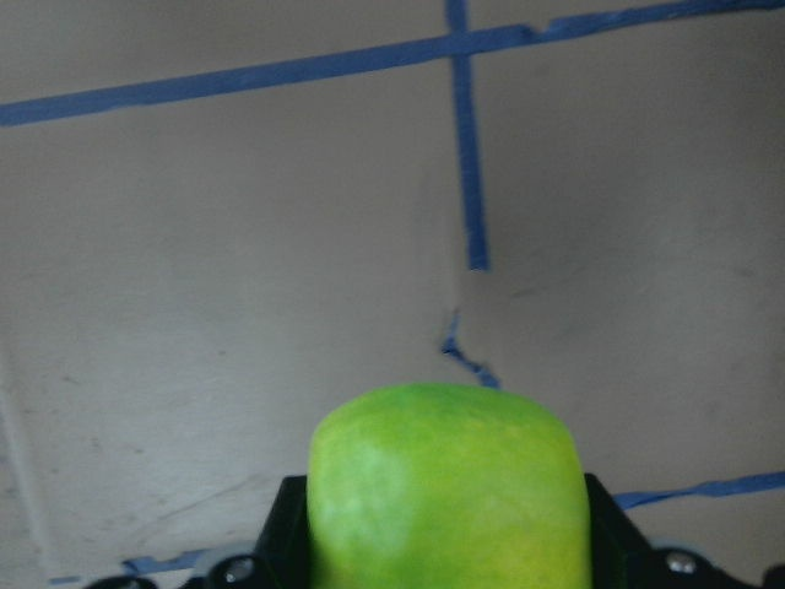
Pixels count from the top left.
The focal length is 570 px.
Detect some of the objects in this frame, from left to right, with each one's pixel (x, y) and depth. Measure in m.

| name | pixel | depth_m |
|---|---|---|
| blue tape | [140, 566] | 0.305 |
| blue tape | [450, 347] | 0.285 |
| blue tape | [466, 149] | 0.267 |
| blue tape | [507, 37] | 0.259 |
| blue tape | [752, 484] | 0.300 |

